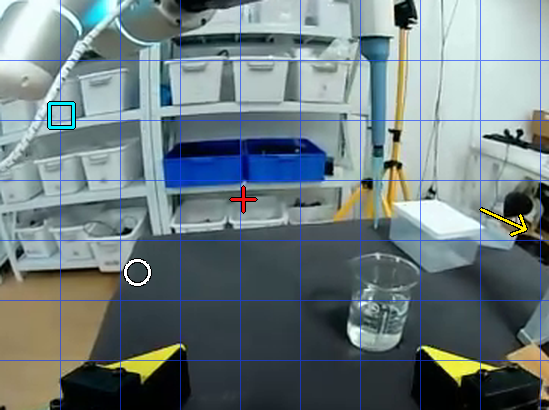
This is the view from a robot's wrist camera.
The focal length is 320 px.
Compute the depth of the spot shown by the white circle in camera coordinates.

0.43 m.

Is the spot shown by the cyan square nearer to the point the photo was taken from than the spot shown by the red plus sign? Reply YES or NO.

YES

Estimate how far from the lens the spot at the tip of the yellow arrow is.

Approximately 1.69 m.

